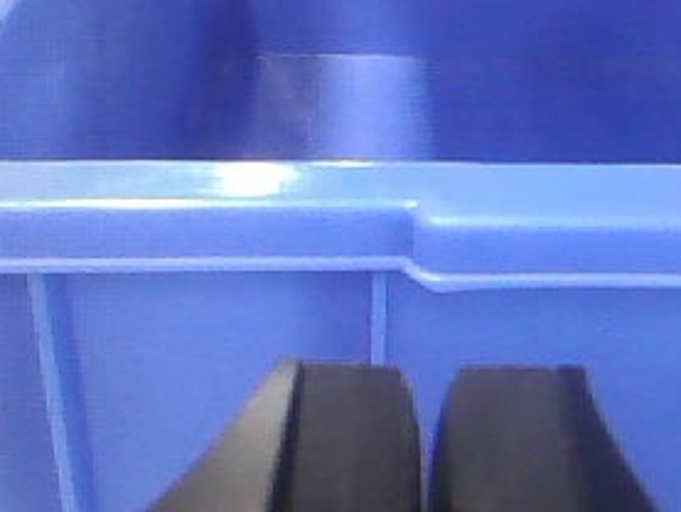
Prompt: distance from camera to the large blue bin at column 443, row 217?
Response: 22.7 centimeters

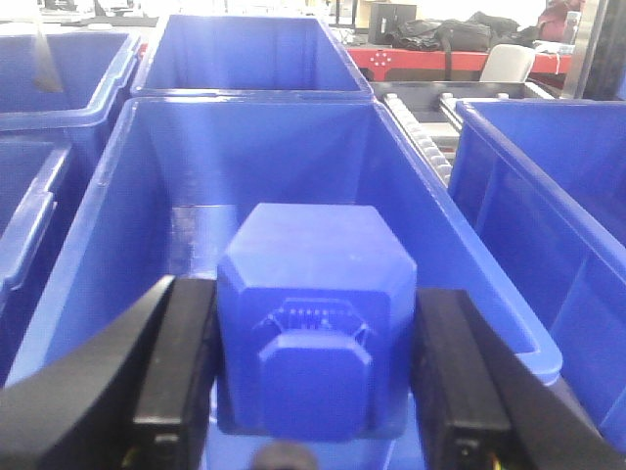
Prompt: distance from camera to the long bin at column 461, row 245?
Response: 42.7 centimeters

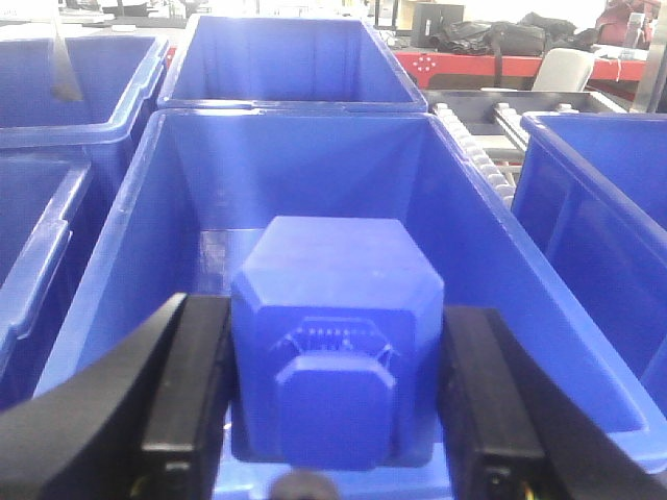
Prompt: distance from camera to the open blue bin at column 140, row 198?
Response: 45.8 centimeters

